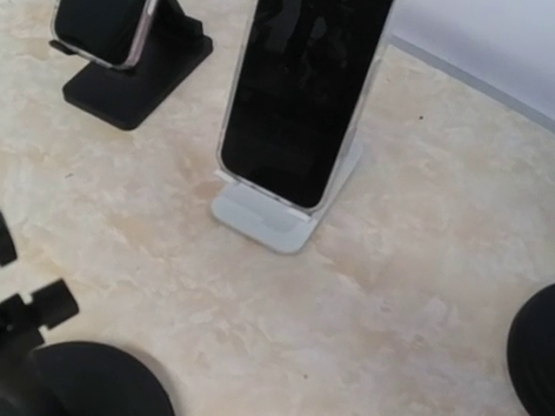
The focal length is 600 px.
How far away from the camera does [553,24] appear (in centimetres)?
43.9

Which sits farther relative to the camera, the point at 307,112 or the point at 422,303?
the point at 422,303

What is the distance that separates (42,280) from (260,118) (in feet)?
0.54

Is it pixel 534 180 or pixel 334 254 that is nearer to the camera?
pixel 334 254

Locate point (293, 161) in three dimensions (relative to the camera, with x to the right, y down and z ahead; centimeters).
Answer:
(0.9, -2.7, 34.4)

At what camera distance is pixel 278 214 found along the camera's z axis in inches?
15.19

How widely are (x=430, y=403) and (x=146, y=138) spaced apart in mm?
262

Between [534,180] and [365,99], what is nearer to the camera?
[365,99]

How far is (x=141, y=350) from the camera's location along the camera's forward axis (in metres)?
0.33

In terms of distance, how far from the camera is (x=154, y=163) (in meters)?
0.41

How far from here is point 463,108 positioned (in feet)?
1.53

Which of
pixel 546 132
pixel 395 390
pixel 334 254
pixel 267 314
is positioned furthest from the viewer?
pixel 546 132

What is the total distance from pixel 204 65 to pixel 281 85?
164 millimetres

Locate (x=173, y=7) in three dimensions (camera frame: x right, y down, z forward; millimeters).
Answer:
(-79, -153, 442)

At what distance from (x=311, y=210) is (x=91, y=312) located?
0.14m

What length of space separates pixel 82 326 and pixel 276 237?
130 millimetres

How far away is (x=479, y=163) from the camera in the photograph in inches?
17.16

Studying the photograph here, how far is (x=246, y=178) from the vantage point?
0.36 m

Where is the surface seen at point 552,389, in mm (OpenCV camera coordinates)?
(161, 105, 326)

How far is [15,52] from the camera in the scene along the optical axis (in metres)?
0.47

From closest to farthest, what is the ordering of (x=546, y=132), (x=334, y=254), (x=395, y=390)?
(x=395, y=390) < (x=334, y=254) < (x=546, y=132)

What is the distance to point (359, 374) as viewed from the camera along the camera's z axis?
13.24 inches

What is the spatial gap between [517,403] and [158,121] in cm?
30.9
